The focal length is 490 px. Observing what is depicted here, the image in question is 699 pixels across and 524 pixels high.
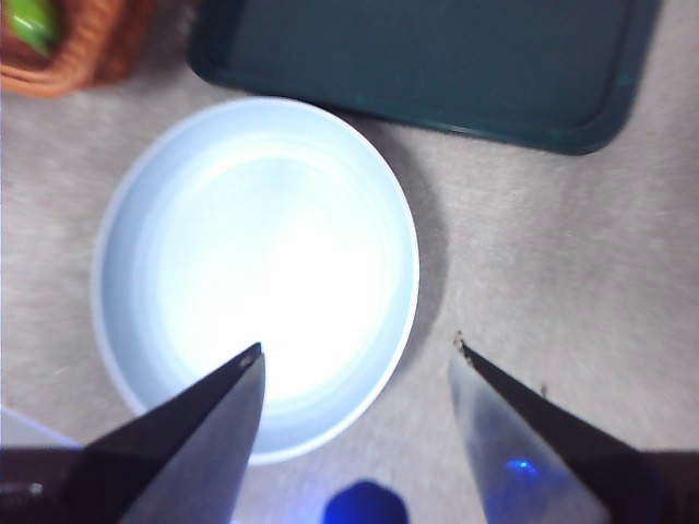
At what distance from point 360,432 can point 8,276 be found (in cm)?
27.9

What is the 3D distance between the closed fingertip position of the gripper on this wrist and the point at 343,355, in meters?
0.145

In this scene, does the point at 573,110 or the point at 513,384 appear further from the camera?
the point at 573,110

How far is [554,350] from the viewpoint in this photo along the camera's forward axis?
0.243m

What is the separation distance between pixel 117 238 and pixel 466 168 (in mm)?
215

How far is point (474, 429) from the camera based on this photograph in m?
0.113

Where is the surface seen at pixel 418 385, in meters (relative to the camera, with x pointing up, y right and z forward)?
(-0.067, 0.032, 0.261)

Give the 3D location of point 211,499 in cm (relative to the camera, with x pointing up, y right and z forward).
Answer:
(-4.6, -2.8, 9.5)

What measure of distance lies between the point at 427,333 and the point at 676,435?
121mm

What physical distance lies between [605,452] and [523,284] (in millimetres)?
179

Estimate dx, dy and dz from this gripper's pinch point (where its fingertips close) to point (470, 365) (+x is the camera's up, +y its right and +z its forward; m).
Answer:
(0.001, 0.026, -0.019)

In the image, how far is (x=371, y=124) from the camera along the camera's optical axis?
11.21 inches

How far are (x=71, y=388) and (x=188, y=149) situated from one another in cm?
17.8

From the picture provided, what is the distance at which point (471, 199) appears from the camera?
26.3 centimetres

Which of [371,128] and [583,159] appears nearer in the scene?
[583,159]

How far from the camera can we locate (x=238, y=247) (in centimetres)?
30.2

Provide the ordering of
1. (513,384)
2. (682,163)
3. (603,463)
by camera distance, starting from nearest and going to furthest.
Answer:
(603,463) → (513,384) → (682,163)

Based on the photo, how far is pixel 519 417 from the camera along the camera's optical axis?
9.1cm

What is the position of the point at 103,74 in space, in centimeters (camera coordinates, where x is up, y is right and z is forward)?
(11.3, -15.4, 30.0)

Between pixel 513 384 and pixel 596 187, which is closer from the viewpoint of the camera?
pixel 513 384

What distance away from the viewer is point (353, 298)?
10.89 inches

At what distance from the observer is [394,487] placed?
10.23 inches

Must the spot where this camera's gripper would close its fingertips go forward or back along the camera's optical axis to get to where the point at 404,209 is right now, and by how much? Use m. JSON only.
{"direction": "forward", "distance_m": 0.118}

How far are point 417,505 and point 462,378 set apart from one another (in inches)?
6.60

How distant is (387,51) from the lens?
0.282 metres

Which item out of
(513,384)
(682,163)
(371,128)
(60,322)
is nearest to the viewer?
(513,384)

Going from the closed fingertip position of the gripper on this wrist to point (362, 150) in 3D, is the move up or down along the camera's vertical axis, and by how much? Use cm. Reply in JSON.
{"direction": "up", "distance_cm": 8.5}
